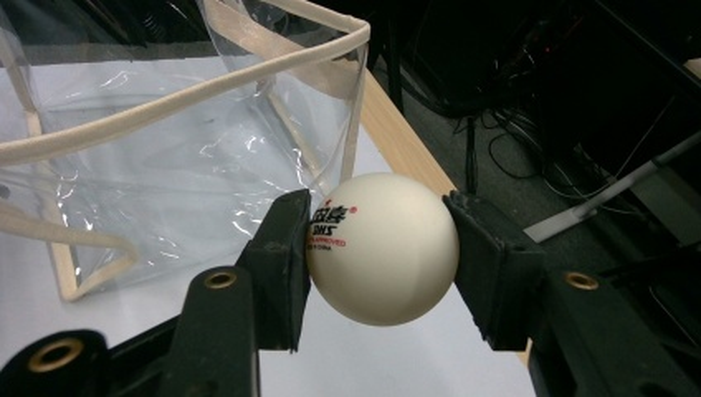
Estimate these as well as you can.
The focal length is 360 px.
What distance is the small white ball near <381, 247> from the camera at (centimeters)? Answer in JSON.
Answer: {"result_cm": 8.0}
What distance is the point at <500, 291> from the camera at (centimeters)? Answer in JSON.
Answer: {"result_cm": 7.2}
What distance is the point at <395, 298> from the camera at (centimeters)? Answer in JSON.
Answer: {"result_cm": 8.1}
What distance is the point at <510, 148> from the camera at (centimeters)? Answer in JSON.
Answer: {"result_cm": 161.0}
